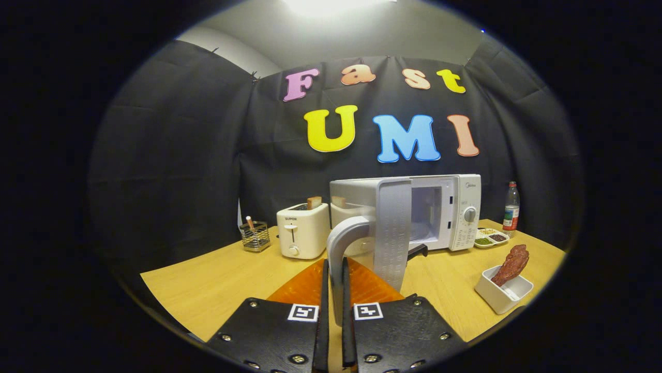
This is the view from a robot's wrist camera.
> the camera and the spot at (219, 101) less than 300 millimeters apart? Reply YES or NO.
NO
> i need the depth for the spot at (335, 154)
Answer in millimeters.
about 875 millimeters
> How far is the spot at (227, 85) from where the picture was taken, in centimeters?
about 77.5 centimeters
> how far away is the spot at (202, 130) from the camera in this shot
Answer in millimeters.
about 673 millimeters
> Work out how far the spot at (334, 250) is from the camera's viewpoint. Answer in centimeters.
about 11.9 centimeters
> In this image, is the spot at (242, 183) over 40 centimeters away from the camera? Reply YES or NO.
YES
